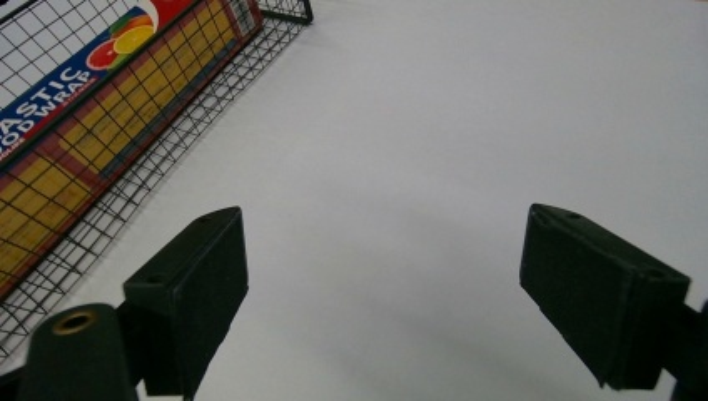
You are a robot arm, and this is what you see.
The distance from the camera to the box at (92, 101) is 22 cm.
The distance between the lens and the spot at (381, 154) is 24 cm.
Of the spot at (647, 246) and the spot at (500, 55), the one in front from the camera's view is the spot at (647, 246).
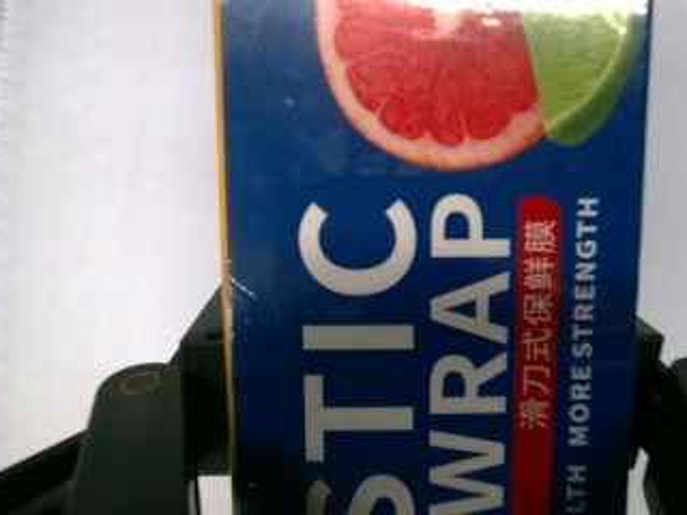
The distance from the camera to the box at (432, 282) is 5 cm.
The distance between the lens and the spot at (469, 486) is 5 cm.
Of the spot at (123, 288) and the spot at (460, 260), the one in front from the camera's view is the spot at (460, 260).
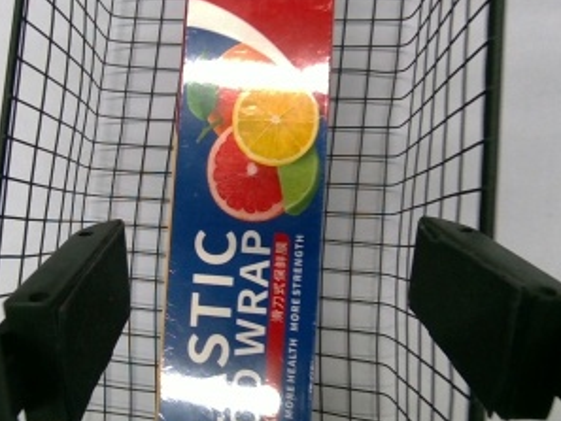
The distance from the camera to the plastic food wrap box at (252, 223) is 14 cm.
The distance between the lens and the spot at (238, 365) is 13 cm.
